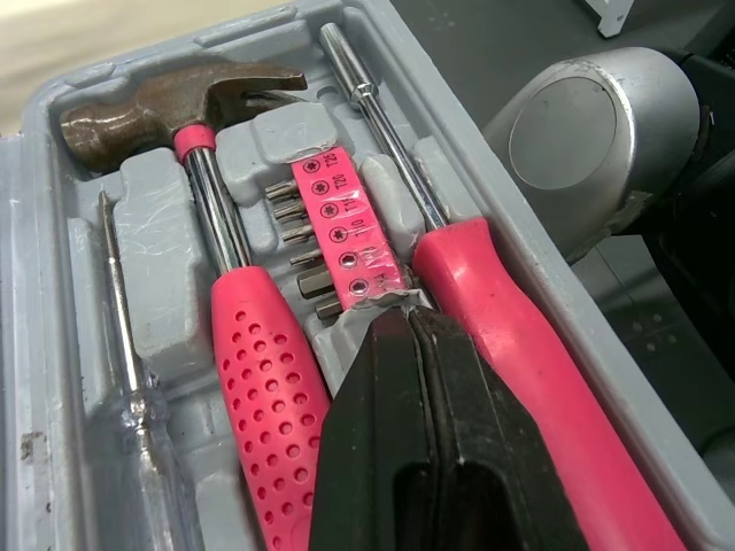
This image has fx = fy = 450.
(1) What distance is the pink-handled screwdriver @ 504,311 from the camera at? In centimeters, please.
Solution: 9.4 centimeters.
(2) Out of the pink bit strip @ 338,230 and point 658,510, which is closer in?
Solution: Point 658,510.
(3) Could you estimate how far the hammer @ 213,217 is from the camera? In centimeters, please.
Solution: 11.6 centimeters.
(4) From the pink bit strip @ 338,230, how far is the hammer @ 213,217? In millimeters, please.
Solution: 33 millimeters.
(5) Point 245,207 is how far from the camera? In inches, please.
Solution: 4.8 inches.
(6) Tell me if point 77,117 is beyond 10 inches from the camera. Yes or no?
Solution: No.
